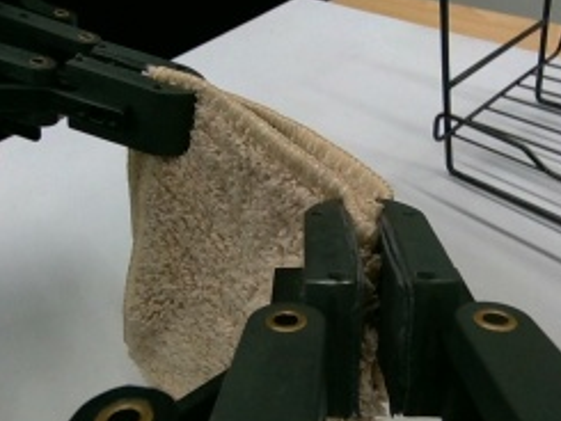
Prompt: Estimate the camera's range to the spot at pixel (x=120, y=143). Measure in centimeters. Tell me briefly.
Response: The spot at pixel (x=120, y=143) lies at roughly 16.8 cm from the camera.

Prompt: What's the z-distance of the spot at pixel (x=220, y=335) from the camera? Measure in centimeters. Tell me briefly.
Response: From the viewpoint of this photo, the spot at pixel (x=220, y=335) is 18.1 cm away.

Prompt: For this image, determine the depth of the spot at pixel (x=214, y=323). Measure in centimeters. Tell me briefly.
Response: The spot at pixel (x=214, y=323) sits 18.1 cm from the camera.

